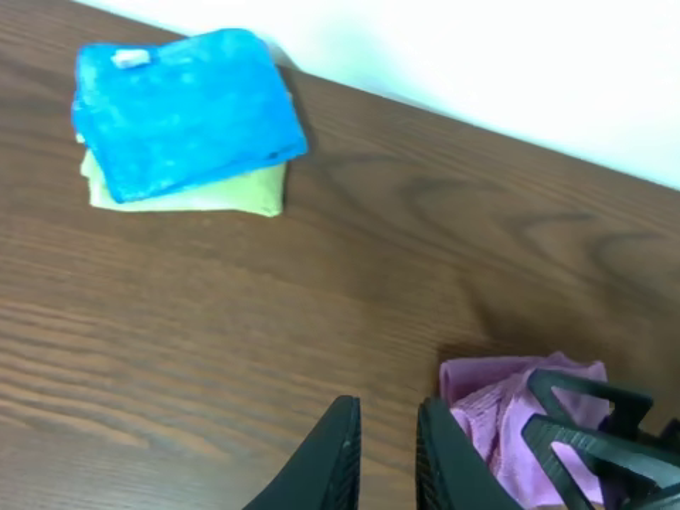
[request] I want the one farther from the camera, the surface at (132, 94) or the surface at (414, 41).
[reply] The surface at (414, 41).
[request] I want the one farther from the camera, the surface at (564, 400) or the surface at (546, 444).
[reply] The surface at (564, 400).
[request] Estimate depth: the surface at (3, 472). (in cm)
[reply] Approx. 32.5 centimeters.
